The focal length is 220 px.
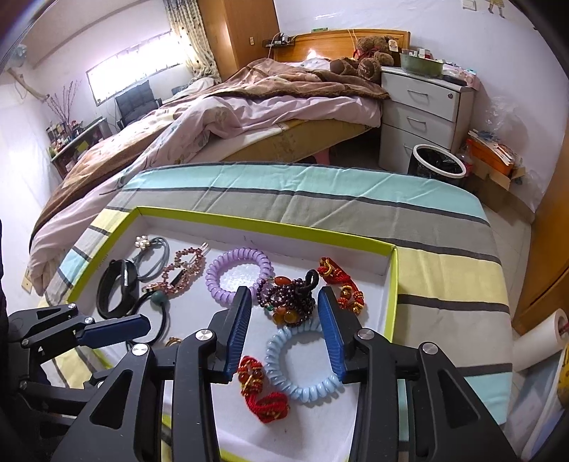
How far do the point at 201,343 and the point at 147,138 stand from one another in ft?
2.998

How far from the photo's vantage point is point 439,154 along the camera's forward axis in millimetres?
740

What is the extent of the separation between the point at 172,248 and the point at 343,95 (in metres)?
0.944

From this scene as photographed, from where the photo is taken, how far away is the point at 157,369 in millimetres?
60

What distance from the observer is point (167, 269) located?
0.168 m

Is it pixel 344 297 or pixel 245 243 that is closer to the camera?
pixel 344 297

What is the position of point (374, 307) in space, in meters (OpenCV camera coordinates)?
(0.063, 0.052, 0.137)

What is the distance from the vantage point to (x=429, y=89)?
619mm

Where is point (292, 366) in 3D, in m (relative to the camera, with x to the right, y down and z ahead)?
(0.005, 0.085, 0.119)

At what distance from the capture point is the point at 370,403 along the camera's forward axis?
43mm

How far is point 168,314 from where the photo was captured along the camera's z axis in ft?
0.506

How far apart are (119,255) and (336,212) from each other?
0.821ft

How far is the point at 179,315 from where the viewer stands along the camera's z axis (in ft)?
0.502

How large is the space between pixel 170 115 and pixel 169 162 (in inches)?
28.99

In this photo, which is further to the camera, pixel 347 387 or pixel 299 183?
pixel 299 183

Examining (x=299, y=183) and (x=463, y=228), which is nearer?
(x=463, y=228)

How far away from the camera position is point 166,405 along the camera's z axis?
0.099m
